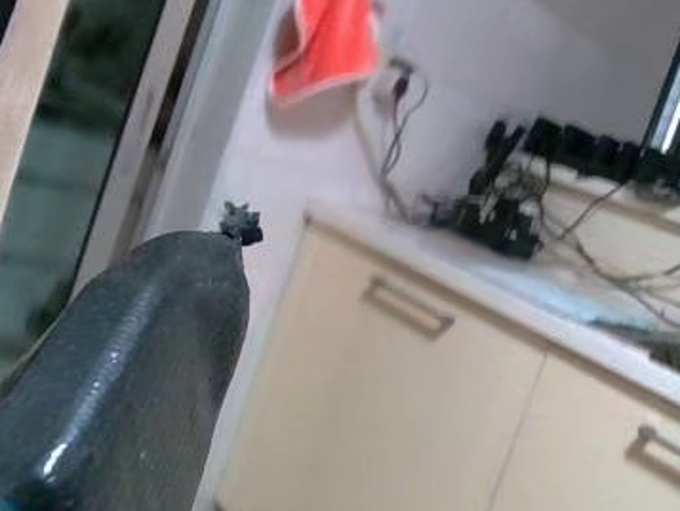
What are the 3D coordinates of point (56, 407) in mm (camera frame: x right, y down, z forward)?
(-22, 12, 65)

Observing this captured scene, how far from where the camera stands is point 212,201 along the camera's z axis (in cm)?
124.8

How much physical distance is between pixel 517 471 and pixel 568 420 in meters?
0.103

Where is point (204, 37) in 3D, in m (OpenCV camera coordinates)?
(-0.201, -0.327, 1.174)

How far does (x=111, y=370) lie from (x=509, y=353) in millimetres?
1053

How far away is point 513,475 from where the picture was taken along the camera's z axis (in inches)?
42.10

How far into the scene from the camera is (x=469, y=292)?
113.0 cm

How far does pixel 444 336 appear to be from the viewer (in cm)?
114.6

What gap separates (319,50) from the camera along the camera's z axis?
1.208 meters

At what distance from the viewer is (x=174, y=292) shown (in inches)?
3.11

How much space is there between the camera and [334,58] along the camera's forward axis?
1216 mm

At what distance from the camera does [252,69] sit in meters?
1.209

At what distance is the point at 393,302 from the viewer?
1.205 m

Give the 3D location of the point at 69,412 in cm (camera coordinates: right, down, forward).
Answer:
(-2.1, 1.2, 6.5)
